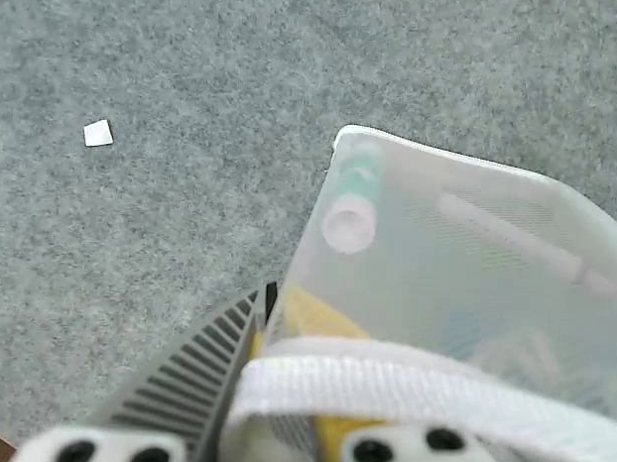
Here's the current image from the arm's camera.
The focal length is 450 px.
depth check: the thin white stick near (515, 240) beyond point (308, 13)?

nope

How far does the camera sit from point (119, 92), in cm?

22.7cm

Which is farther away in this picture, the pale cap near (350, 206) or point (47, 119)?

point (47, 119)

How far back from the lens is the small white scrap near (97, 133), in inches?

9.0in

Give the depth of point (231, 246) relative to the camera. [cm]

24.8cm

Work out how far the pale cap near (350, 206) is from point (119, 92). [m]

0.137m

